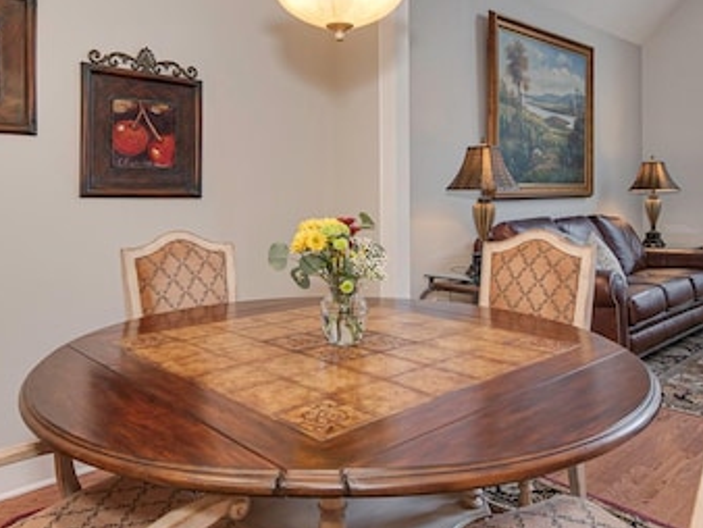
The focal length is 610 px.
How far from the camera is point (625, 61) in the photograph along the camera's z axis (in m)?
5.97

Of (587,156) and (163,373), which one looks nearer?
(163,373)

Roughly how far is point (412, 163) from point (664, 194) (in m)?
3.76

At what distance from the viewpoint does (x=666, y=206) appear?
6.29 metres

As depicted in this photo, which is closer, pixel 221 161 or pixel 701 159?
pixel 221 161

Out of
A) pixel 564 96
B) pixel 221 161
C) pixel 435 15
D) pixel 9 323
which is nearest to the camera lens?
pixel 9 323

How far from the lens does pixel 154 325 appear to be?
1906 mm

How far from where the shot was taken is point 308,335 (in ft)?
5.91

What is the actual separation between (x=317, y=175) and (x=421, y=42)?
1.15m

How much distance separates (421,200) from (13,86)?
2.42 metres

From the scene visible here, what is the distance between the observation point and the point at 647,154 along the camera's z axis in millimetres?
6362

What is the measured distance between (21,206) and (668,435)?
307cm

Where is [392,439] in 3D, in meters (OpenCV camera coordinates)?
(0.07, 0.29, 1.08)

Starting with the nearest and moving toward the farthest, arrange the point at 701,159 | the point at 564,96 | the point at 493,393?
1. the point at 493,393
2. the point at 564,96
3. the point at 701,159

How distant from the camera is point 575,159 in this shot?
525 cm

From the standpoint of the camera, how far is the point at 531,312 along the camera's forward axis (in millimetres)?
2313

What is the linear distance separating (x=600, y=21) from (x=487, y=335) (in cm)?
478

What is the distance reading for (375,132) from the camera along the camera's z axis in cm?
333

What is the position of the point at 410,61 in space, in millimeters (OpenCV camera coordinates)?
(362, -1251, 3638)

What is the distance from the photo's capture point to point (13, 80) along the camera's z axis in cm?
231

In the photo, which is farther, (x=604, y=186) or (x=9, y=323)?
(x=604, y=186)

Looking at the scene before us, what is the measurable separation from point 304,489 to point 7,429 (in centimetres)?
202

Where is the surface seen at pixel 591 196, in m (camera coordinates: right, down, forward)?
(2.18, -0.64, 5.59)
